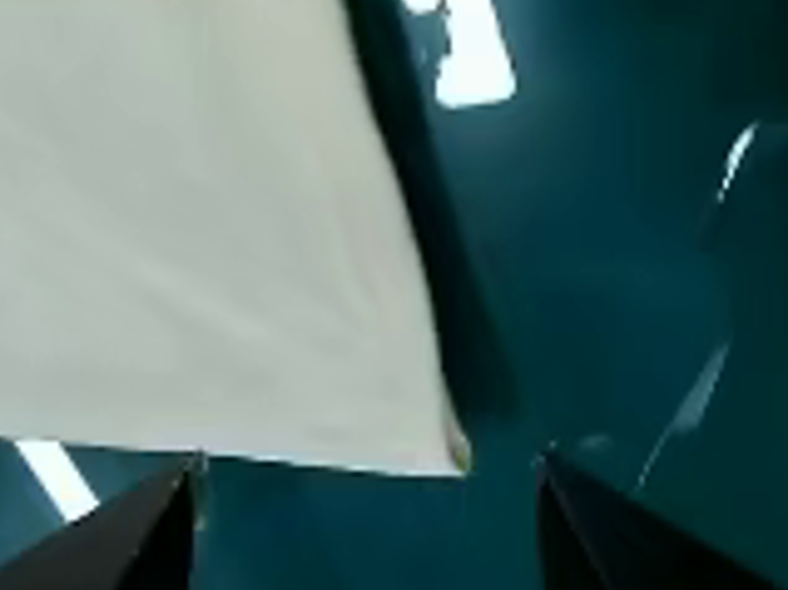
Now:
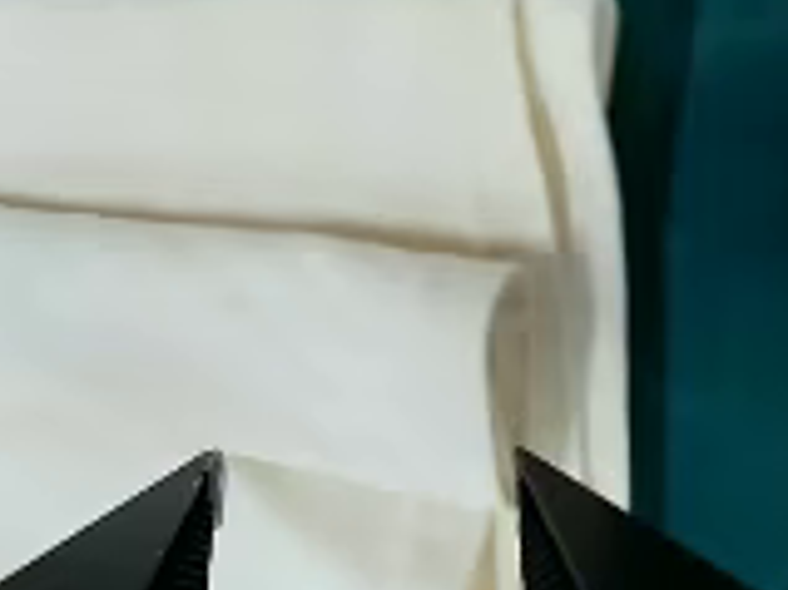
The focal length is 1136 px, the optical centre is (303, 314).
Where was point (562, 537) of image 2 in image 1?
on the gripper
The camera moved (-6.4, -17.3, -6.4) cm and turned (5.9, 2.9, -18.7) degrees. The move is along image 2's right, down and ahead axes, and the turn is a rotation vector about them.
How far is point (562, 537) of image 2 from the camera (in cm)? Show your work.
Match in image 1: it moves with the camera, so can't triangulate
Estimated depth: about 13.5 cm
